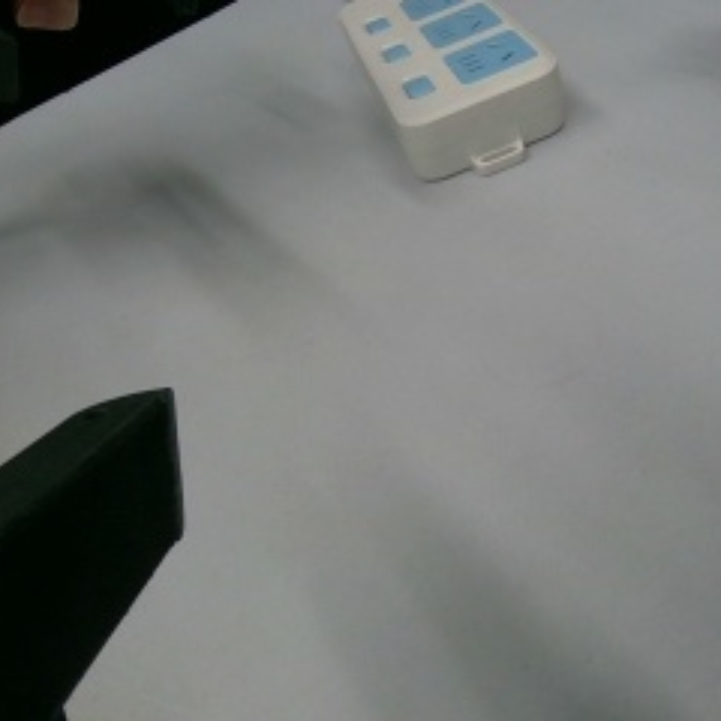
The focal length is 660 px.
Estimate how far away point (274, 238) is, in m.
0.287
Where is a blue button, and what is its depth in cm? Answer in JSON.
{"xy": [419, 85], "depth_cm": 27.5}
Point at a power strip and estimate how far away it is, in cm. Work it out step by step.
Location: (464, 73)
Endpoints: (385, 106), (531, 35)
Span in the image = √((531 - 385)² + (106 - 35)²) = 162 px
Physical span ≈ 6.8 cm
Depth = focal length · physical span / span in the image = 660 · 6.8 / 162 = 27.7 cm
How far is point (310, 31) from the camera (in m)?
0.427
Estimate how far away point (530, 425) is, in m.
0.191
